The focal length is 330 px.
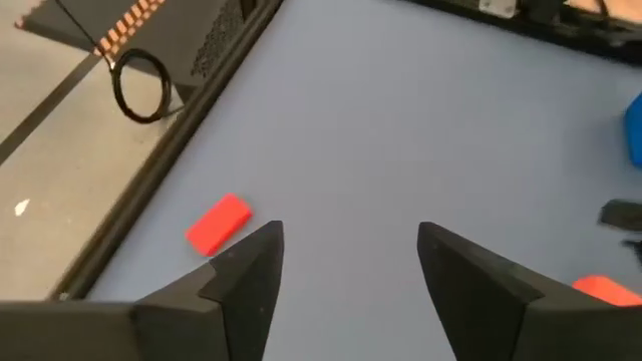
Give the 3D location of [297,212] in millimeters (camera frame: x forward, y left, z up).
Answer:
(346, 28, -30)

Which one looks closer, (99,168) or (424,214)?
(424,214)

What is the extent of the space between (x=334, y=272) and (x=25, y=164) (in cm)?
135.2

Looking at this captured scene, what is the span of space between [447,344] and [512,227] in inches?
5.70

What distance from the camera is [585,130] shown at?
0.409 m

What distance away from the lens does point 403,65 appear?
0.442 meters

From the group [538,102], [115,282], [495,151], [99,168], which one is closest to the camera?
[115,282]

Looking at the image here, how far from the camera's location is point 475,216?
13.91 inches

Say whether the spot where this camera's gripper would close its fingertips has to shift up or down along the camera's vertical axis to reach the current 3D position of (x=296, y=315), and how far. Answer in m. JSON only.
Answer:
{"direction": "down", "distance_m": 0.104}

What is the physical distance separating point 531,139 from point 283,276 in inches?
13.39

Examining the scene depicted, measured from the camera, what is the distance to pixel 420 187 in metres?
0.365

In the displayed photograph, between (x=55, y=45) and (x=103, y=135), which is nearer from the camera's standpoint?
(x=103, y=135)

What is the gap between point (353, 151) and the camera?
38.1 cm

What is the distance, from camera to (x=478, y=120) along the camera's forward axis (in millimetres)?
408

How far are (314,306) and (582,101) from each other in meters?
0.439

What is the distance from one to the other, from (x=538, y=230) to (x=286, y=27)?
412 mm

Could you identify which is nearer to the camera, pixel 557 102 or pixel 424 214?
pixel 424 214

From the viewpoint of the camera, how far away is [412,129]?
398 mm

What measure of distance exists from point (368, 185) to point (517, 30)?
352mm

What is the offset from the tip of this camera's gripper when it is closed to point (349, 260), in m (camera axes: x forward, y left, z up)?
(0.218, -0.016, -0.058)

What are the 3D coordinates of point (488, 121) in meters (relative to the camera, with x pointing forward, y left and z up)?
(0.408, -0.208, 0.078)

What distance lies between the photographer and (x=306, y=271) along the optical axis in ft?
1.051

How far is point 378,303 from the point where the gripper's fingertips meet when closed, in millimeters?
227

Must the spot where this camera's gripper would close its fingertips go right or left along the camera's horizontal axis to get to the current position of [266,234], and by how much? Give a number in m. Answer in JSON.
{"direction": "left", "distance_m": 0.027}

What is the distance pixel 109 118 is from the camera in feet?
4.048

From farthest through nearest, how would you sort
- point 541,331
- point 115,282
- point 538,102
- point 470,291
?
point 538,102, point 115,282, point 470,291, point 541,331

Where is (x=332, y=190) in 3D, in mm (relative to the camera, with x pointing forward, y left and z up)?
(359, -10, -7)
